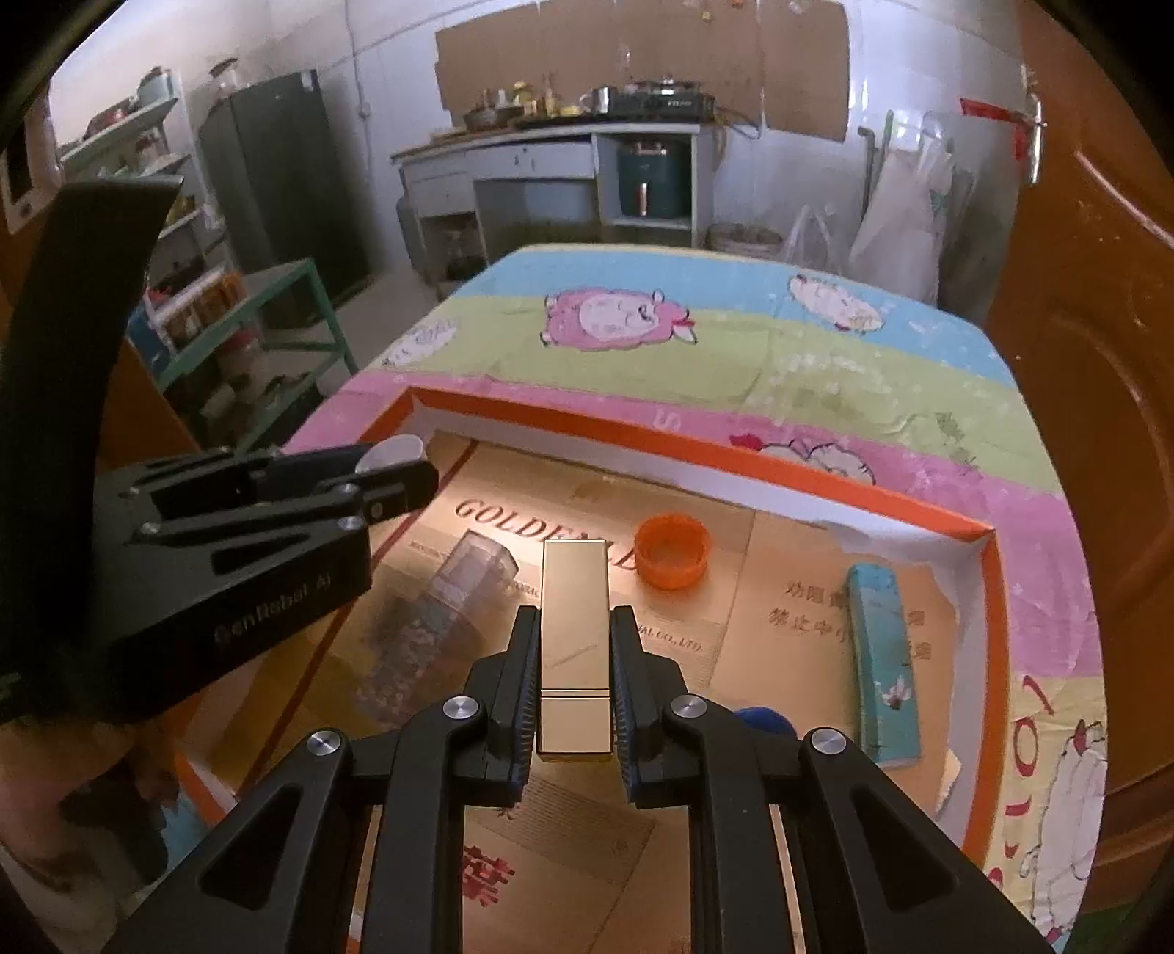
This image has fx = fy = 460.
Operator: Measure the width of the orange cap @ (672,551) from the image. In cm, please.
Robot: about 3.0 cm
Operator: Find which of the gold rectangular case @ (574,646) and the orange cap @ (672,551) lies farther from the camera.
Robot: the orange cap
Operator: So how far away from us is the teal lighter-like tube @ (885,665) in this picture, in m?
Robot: about 0.125 m
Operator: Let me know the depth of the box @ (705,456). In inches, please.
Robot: about 7.2 in
